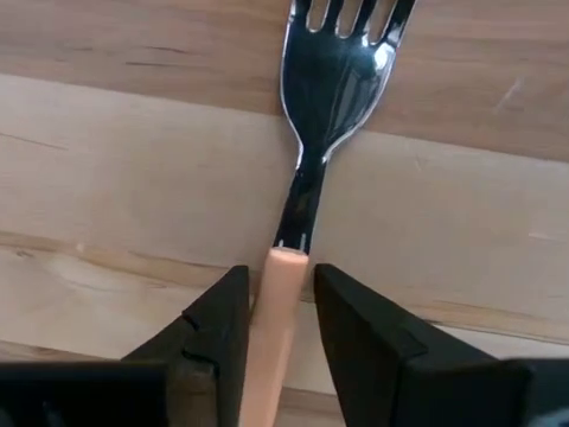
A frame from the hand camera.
Q1. lateral/vertical alignment correction for the fork at <334, 65>
No need to be exact. Use a full sentence.
A1. Depth aside, aligning with the fork at <334, 65> needs a move of 9 mm right and 57 mm up.

